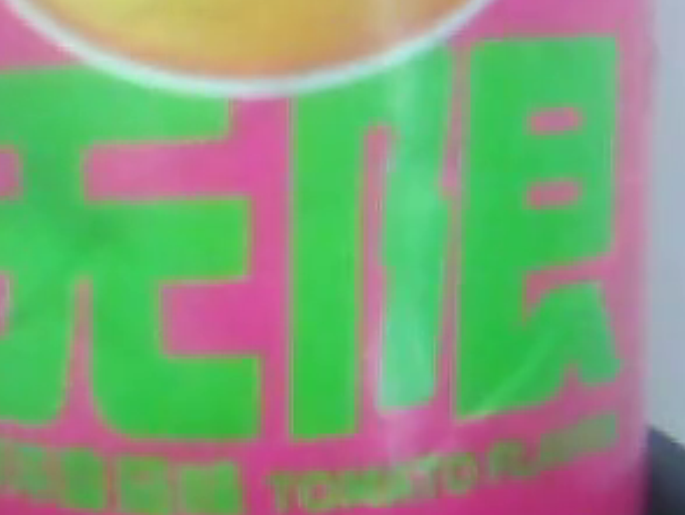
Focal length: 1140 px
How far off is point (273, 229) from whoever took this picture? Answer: Around 3.1 in
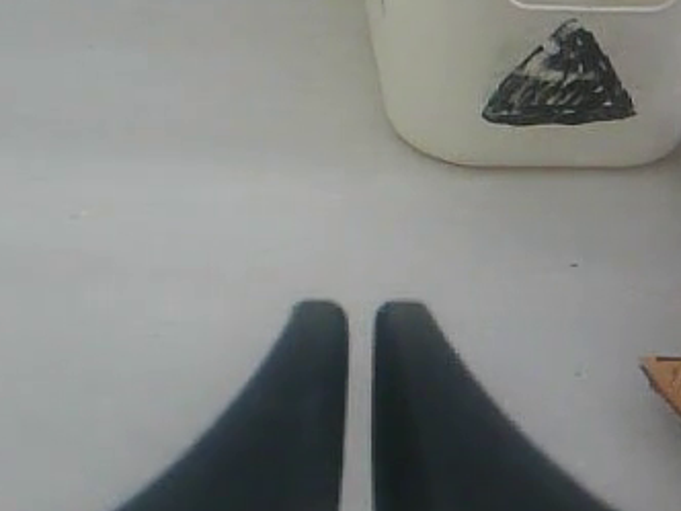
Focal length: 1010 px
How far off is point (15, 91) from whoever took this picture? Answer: Around 21.2 in
